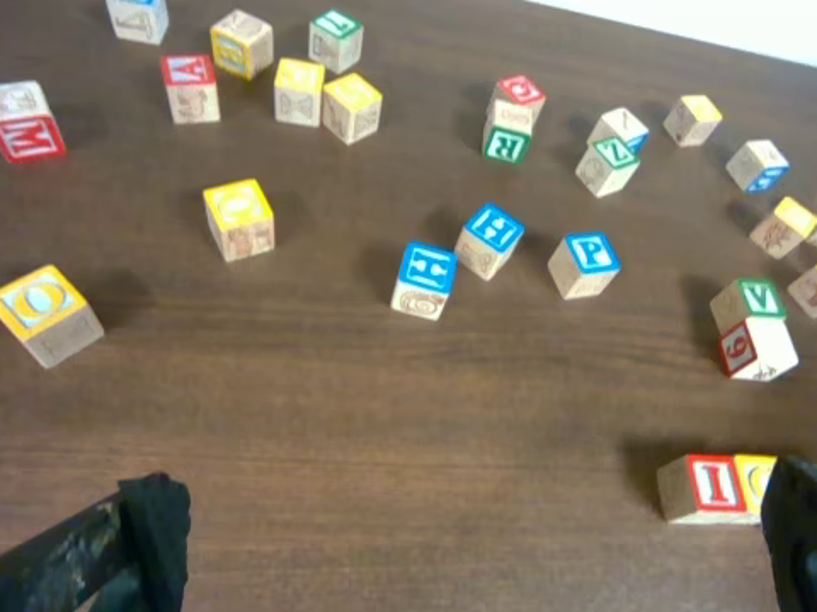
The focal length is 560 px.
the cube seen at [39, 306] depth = 25.4 cm
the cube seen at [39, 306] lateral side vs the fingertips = left
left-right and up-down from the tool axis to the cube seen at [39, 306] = 19.4 cm to the left, 4.0 cm down
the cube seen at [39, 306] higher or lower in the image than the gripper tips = higher
